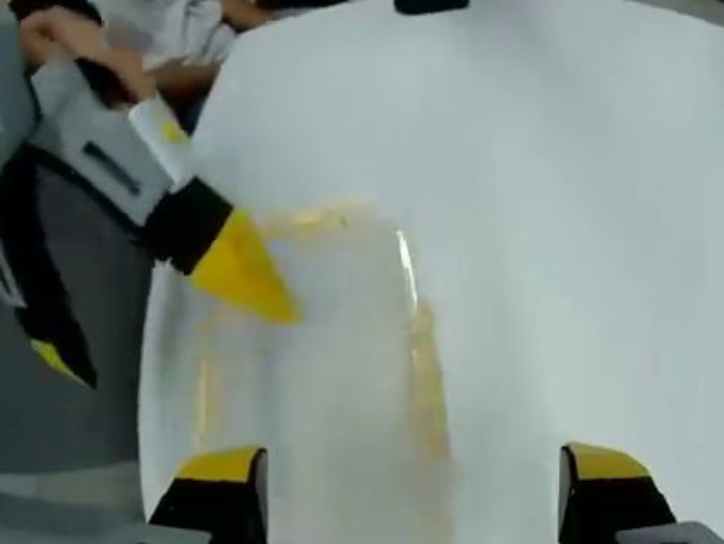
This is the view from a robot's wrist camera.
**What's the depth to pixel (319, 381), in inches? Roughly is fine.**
9 inches

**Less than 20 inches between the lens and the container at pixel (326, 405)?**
yep

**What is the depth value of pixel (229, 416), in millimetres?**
229 millimetres

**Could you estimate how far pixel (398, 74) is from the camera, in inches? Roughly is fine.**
13 inches

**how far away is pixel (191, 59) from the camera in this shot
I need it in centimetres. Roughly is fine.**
64 centimetres

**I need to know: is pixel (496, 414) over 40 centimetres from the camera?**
nope

